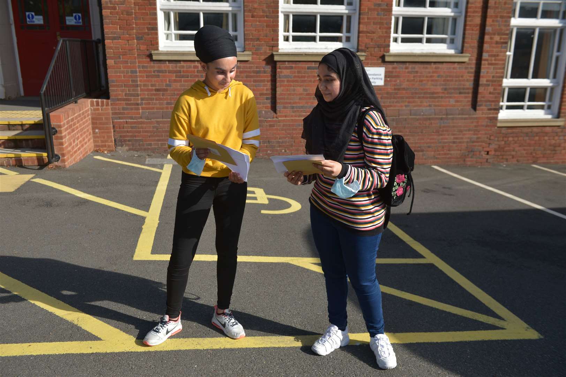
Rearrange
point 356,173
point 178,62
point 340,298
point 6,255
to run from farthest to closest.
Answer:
point 178,62
point 6,255
point 340,298
point 356,173

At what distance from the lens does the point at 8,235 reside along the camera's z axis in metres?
4.83

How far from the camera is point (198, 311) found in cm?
359

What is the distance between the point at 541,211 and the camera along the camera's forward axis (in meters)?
6.80

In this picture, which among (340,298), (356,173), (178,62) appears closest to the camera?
(356,173)

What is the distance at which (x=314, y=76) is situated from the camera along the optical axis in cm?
875

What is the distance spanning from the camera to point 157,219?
5527 millimetres

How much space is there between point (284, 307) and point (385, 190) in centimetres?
150

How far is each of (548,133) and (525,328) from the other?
7.79m

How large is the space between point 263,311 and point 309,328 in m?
0.42

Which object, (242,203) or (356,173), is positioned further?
(242,203)

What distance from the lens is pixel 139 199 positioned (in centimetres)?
621

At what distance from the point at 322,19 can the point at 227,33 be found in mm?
6491

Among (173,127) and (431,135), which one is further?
(431,135)

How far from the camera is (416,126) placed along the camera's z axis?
30.2 feet

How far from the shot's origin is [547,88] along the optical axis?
32.9ft

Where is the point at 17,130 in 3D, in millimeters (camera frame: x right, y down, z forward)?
(-4359, -954, 7605)

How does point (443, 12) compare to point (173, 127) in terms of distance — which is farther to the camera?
point (443, 12)

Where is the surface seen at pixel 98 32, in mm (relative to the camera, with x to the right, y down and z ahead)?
(-4121, -3486, 10344)

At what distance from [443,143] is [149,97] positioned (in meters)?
5.82

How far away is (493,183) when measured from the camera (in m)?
8.35

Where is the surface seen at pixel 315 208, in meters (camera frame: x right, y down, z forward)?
(0.21, 0.13, 2.95)

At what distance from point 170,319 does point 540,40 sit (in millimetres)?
9921
